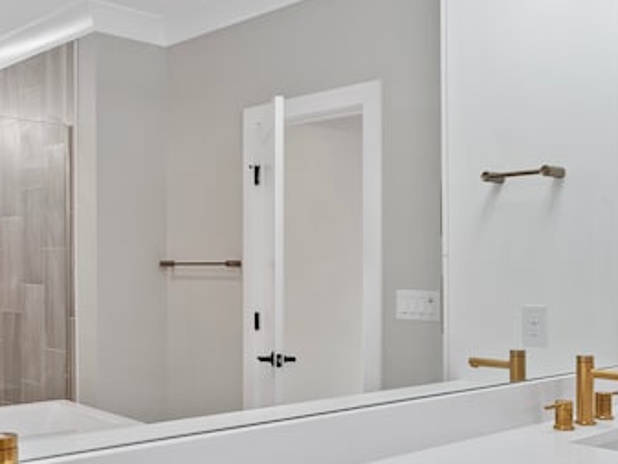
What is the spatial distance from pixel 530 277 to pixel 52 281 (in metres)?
1.44

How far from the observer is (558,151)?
2.21 meters

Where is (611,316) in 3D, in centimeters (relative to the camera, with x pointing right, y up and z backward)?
(82, -23, -223)

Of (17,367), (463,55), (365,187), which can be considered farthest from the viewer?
(463,55)

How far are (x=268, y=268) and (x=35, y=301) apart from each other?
1.37ft

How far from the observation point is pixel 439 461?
1.60m

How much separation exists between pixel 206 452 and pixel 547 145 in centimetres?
133

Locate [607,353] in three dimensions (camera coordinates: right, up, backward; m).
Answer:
(0.80, -0.33, -2.21)

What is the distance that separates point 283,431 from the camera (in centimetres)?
143

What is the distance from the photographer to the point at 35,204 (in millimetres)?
1076

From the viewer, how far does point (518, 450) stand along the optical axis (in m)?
1.71

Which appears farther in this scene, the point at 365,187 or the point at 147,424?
the point at 365,187

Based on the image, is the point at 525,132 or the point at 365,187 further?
the point at 525,132

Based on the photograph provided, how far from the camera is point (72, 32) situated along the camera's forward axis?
1125mm

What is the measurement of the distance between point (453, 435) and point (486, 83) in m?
0.86

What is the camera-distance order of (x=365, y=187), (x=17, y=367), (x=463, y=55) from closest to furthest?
1. (x=17, y=367)
2. (x=365, y=187)
3. (x=463, y=55)

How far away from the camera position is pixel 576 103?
2.23 metres

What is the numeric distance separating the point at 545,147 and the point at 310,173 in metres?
0.97

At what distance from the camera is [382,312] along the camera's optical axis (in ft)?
5.27

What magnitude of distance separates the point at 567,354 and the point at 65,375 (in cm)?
149

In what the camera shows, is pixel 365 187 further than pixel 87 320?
Yes

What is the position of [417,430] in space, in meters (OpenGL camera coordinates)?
(0.23, -0.42, -1.70)

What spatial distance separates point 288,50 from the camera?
4.79ft
